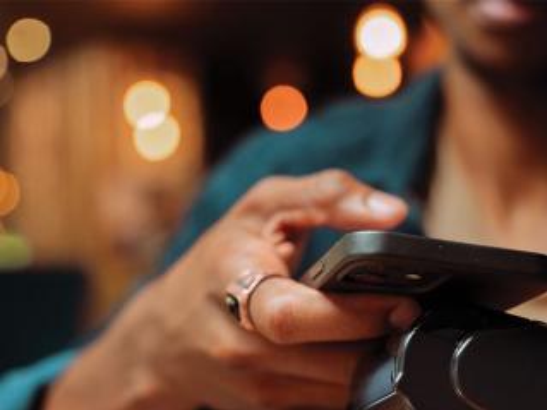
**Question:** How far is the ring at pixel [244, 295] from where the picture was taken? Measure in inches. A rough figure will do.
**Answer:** The scene depth at the ring at pixel [244, 295] is 26 inches.

